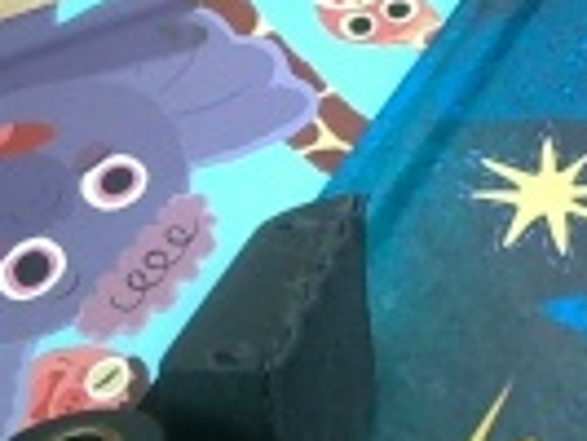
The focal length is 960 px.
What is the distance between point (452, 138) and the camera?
12.4 cm

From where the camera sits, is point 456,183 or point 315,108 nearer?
point 456,183

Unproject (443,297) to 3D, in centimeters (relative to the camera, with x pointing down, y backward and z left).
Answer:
(0.9, -11.3, -1.8)

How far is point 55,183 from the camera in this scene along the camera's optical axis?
143 millimetres

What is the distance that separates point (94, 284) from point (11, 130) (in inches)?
1.20

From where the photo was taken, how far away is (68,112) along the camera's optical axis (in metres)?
0.149

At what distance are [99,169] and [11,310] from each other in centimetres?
2.3

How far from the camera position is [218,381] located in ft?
0.225

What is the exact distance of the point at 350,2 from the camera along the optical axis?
151mm

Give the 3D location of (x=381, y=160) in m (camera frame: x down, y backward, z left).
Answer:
(-0.008, -0.125, -0.012)

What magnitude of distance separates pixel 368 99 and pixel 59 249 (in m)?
0.046

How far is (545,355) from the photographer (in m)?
0.106

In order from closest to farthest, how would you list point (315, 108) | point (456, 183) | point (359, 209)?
point (359, 209) → point (456, 183) → point (315, 108)

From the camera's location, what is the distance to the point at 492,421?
0.340 ft

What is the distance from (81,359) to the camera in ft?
0.420

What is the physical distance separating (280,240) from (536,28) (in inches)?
2.45

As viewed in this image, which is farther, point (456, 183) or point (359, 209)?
point (456, 183)

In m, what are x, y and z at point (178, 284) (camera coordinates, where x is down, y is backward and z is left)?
(0.008, -0.131, 0.014)

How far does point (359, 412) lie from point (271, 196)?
42 mm

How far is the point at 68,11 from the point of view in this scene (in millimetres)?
160

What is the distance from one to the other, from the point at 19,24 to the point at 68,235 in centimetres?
4.1

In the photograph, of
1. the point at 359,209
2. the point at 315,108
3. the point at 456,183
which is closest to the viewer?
the point at 359,209
